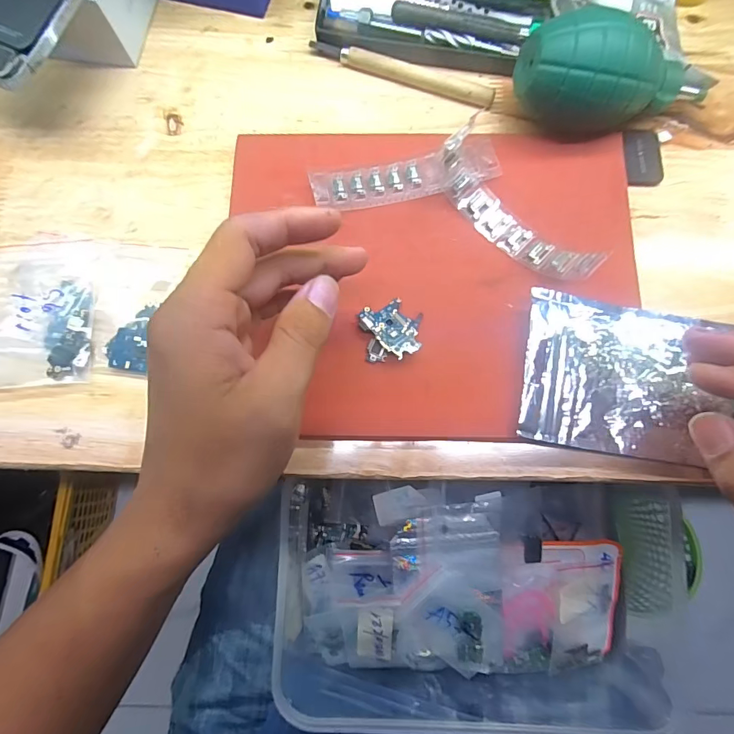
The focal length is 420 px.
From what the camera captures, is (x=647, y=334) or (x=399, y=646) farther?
(x=399, y=646)

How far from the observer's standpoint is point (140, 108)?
11.16 inches

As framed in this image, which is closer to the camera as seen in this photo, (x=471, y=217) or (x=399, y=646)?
(x=471, y=217)

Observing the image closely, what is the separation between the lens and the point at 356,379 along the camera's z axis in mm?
240

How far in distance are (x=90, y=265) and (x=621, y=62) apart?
0.324 m

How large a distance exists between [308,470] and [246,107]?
245 millimetres

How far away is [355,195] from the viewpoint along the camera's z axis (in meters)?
0.262

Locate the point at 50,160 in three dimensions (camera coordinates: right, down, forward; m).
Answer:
(-0.209, -0.136, 0.277)

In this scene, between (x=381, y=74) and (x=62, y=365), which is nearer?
(x=62, y=365)

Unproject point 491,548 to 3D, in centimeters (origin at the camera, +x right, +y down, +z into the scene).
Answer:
(8.4, 12.3, 28.4)

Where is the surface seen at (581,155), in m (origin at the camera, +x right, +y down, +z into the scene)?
(0.139, -0.137, 0.273)

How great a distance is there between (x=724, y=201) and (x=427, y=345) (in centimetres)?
21.2

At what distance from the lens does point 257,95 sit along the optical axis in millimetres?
287

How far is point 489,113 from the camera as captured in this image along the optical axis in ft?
0.929

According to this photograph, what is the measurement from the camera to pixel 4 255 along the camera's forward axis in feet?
0.849

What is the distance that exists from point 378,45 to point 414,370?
0.730 ft

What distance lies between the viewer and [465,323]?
9.70 inches

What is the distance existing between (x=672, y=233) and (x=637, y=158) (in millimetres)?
54

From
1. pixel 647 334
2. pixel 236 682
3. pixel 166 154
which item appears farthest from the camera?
pixel 236 682

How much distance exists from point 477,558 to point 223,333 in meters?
0.231

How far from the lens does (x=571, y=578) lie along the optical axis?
300 millimetres

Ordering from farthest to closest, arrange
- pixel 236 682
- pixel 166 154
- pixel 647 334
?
pixel 236 682 → pixel 166 154 → pixel 647 334

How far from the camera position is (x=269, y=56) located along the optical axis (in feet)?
0.966
